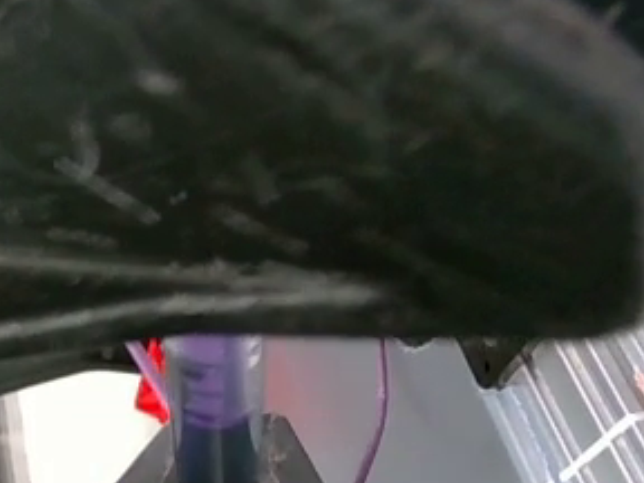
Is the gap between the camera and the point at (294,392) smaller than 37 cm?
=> Nope.
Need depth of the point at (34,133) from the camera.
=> 5.5 cm.
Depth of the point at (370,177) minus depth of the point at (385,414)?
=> -55.7 cm.
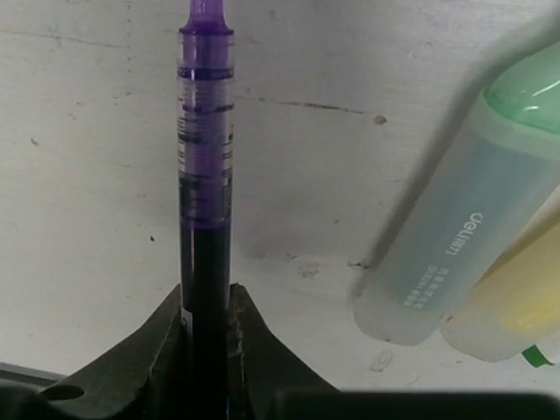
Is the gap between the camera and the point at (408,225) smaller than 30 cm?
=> Yep.
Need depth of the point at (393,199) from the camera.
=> 13.6 cm.
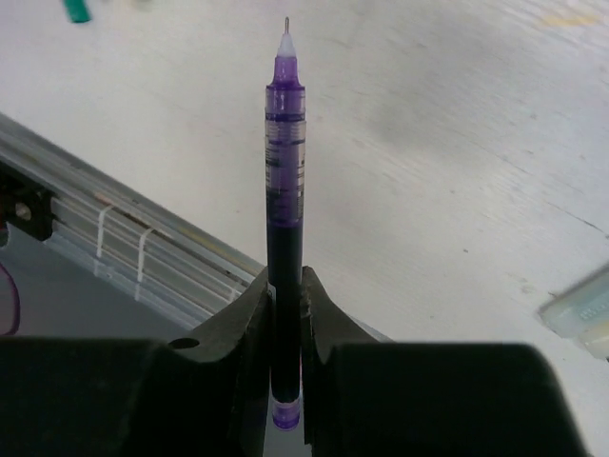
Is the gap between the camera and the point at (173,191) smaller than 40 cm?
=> Yep.
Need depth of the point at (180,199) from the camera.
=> 31.1 cm.
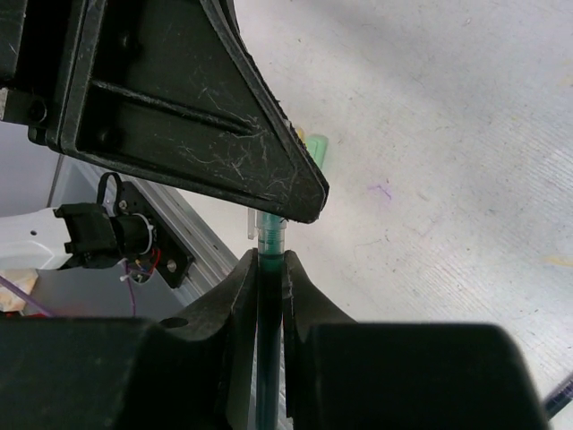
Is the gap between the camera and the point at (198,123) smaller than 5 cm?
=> Nope.
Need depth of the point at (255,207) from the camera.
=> 11.8 cm.
